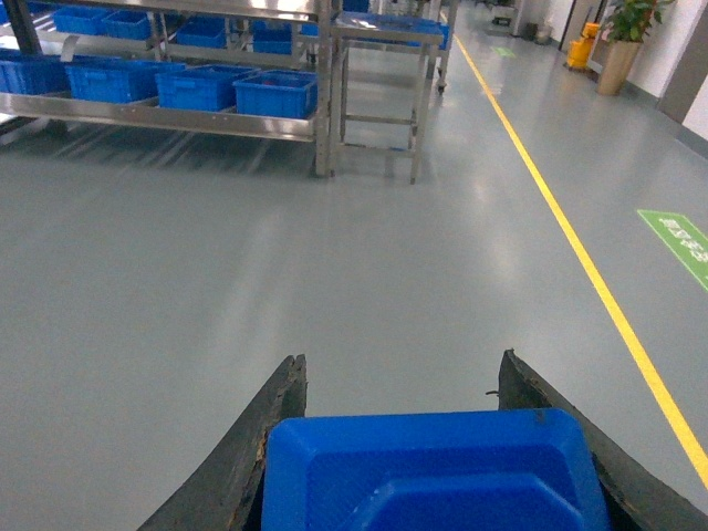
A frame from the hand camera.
Query: Okay, point x=218, y=93 versus point x=690, y=443: which one's closer to the camera? Reply in plain English.
Result: In this photo, of point x=218, y=93 and point x=690, y=443, the one closer to the camera is point x=690, y=443.
Query: What depth would a depth sensor at the camera report for point x=277, y=461? Reply in plain English.
Result: Looking through the camera, point x=277, y=461 is about 0.07 metres away.
Query: Tell me how far into the scene point x=272, y=131 sits, measured from the camera. Reply in plain English.
Result: Measured from the camera, point x=272, y=131 is 2.26 metres away.
Query: Estimate the camera's range to point x=529, y=428. Reply in plain English.
Result: Seen from the camera, point x=529, y=428 lies at a depth of 0.07 metres.
